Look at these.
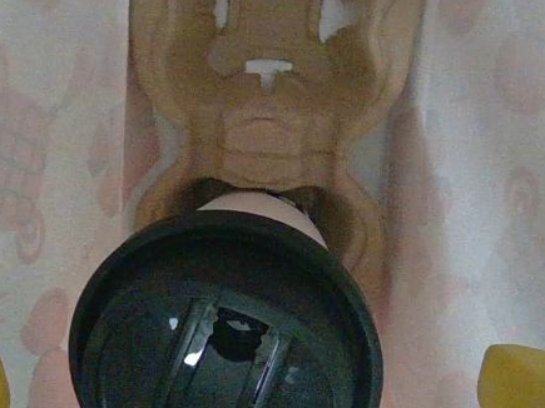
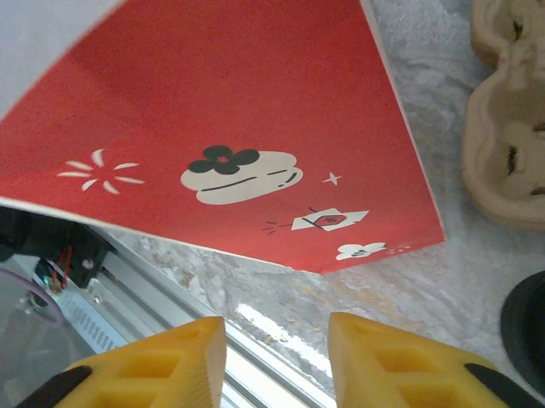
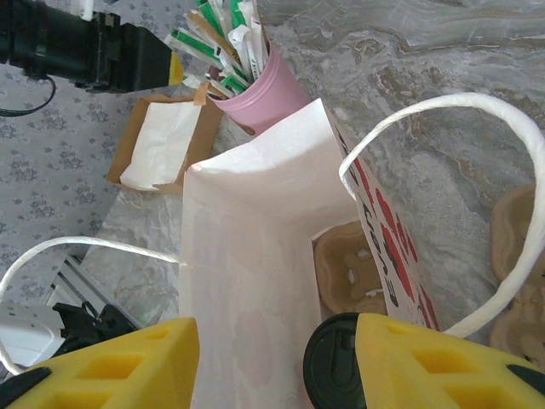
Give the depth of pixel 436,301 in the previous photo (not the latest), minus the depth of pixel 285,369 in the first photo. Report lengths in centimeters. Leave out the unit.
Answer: 13.1
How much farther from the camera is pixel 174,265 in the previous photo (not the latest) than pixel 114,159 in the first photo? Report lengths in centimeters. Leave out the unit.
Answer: 20.5
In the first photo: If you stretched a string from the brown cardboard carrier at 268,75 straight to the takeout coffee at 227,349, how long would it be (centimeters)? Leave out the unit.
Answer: 14.8
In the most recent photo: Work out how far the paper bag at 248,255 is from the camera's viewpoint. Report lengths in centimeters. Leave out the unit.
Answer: 28.2
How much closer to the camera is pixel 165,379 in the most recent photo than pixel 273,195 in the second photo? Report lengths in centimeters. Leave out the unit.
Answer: 5.8
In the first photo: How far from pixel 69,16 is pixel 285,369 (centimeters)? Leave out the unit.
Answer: 10.7
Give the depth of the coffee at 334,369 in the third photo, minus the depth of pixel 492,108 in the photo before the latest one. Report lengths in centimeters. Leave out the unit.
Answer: 4.8
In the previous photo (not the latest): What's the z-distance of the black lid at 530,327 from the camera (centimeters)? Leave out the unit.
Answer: 19.0
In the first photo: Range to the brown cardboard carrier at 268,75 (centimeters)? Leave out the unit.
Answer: 23.2
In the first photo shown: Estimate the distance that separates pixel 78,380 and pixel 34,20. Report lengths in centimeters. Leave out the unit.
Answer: 9.5
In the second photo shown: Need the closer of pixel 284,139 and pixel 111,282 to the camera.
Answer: pixel 284,139
